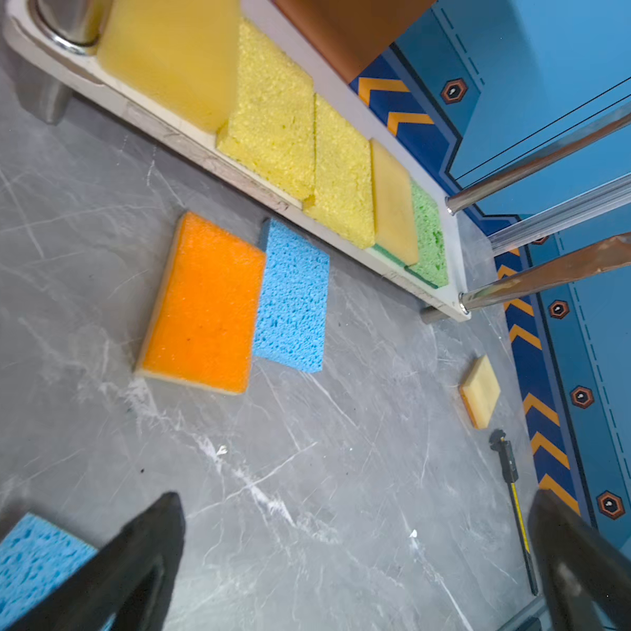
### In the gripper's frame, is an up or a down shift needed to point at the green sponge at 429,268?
down

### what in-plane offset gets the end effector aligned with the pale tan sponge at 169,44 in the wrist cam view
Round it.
left: 10 cm, up: 12 cm

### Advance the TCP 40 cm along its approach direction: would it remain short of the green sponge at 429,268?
no

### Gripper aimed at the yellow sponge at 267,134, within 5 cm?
no

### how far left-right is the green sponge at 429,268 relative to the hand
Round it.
right: 9 cm

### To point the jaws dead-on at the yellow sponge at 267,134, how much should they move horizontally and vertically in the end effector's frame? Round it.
left: 6 cm, up: 8 cm

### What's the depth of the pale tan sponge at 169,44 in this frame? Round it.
around 20 cm

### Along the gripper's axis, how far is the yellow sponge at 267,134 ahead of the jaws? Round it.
around 22 cm

